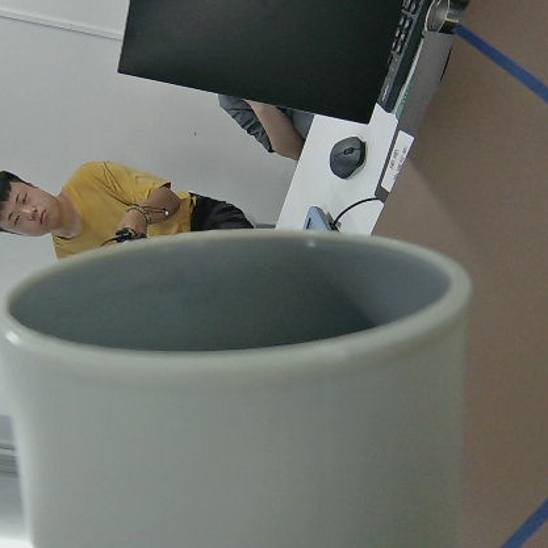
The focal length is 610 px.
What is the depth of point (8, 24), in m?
2.494
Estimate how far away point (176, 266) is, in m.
0.148
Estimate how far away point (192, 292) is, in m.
0.149
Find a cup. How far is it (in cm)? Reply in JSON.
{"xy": [221, 389], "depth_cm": 8.0}
